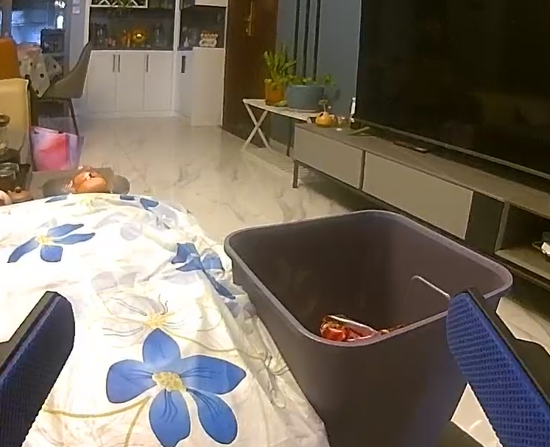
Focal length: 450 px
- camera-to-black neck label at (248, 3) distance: no black neck label in this image
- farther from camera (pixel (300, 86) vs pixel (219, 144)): pixel (219, 144)
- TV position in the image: (483, 60)
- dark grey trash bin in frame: yes
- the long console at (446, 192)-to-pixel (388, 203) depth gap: 0.33 m
